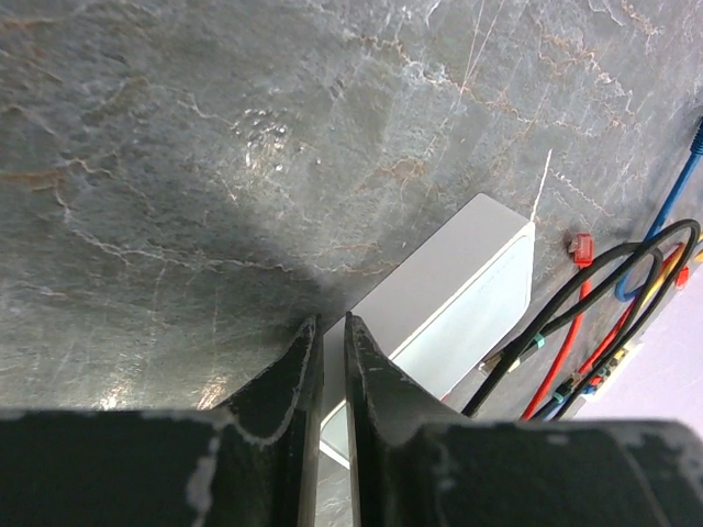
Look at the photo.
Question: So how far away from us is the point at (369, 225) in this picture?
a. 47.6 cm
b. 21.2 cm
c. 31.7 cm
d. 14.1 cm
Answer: d

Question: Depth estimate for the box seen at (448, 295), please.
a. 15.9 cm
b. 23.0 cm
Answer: a

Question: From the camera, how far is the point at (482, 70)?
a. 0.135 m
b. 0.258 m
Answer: a

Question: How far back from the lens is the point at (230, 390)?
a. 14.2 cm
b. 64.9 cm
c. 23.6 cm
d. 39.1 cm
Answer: a

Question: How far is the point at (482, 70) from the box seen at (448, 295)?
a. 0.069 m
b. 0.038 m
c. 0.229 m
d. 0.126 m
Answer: a

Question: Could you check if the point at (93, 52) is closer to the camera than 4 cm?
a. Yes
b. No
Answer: b

